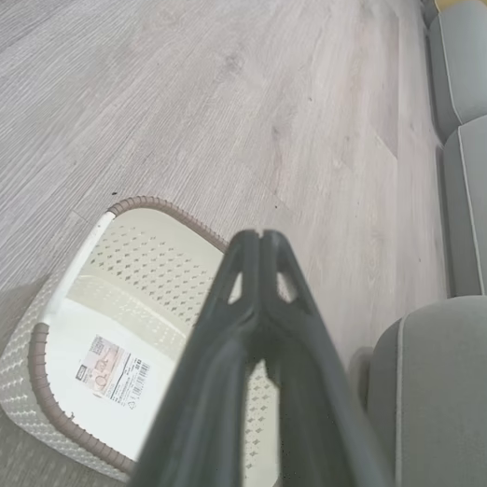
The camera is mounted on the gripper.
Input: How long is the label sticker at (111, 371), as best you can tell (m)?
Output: 0.08 m
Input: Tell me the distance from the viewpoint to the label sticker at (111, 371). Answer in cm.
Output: 51 cm
